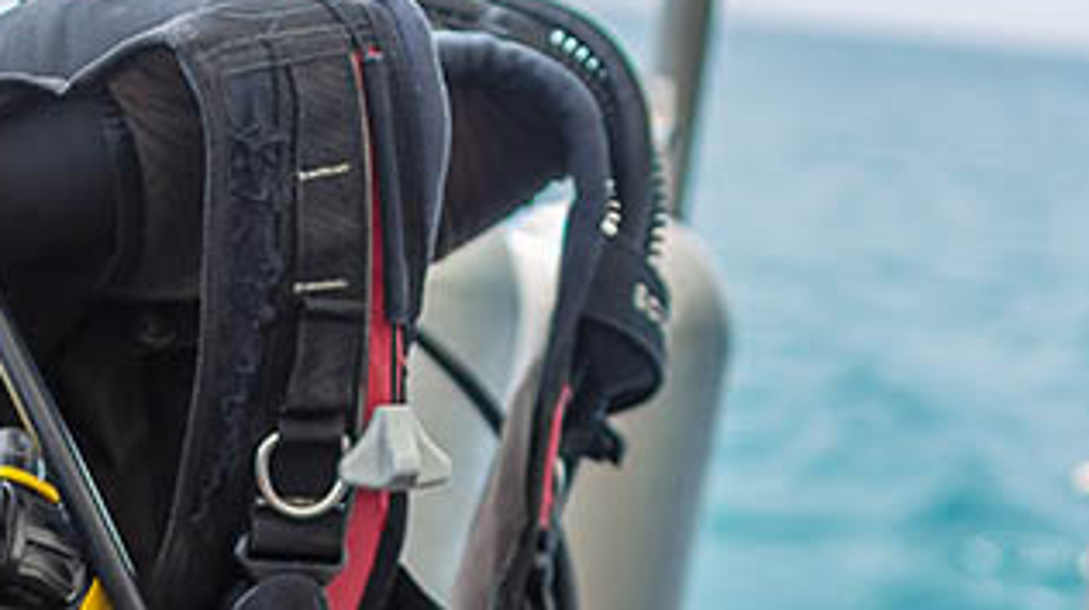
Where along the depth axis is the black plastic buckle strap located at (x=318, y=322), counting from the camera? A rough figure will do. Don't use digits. one hundred fifty-five centimetres
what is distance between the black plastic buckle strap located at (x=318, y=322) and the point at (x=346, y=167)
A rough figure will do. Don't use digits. six centimetres
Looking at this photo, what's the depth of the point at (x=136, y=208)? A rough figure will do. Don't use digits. one hundred sixty centimetres
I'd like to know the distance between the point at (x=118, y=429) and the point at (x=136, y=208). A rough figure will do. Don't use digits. ten centimetres
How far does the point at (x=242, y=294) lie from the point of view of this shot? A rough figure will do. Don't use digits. one hundred fifty-five centimetres
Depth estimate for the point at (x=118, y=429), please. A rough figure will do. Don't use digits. one hundred sixty-four centimetres
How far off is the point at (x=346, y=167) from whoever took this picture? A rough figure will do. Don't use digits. one hundred fifty-six centimetres
